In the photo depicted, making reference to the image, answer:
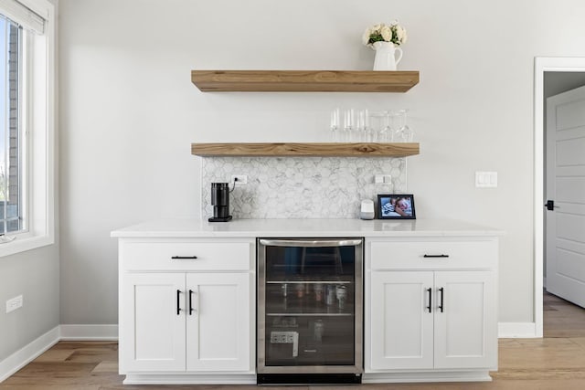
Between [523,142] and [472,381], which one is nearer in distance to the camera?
[472,381]

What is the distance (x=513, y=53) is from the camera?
316 cm

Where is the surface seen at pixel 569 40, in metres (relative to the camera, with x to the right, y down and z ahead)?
(2.03, -1.13, 3.17)

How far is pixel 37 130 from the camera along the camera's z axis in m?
2.92

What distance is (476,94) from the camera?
315cm

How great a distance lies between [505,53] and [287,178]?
1.84 m

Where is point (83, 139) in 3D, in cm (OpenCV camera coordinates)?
(-149, -40, 310)

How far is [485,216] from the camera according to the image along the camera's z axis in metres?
3.17

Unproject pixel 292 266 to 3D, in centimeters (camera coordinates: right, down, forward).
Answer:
(0, 40, 243)

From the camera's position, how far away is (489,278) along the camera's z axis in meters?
2.45

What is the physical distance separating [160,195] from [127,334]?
1058 mm

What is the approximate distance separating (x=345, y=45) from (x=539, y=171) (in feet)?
5.55

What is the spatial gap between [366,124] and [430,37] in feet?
2.76

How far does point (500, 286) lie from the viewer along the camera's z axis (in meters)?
3.18

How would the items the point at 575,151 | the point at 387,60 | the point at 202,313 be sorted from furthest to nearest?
the point at 575,151 > the point at 387,60 > the point at 202,313

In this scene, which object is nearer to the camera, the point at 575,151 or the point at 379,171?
the point at 379,171

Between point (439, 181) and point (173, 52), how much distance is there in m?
2.13

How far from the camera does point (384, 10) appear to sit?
311 cm

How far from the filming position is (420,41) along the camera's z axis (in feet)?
10.3

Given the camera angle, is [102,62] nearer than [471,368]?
No

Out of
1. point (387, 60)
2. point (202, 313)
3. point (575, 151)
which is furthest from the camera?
point (575, 151)

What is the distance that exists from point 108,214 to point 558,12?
3592mm

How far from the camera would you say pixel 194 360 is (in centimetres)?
241
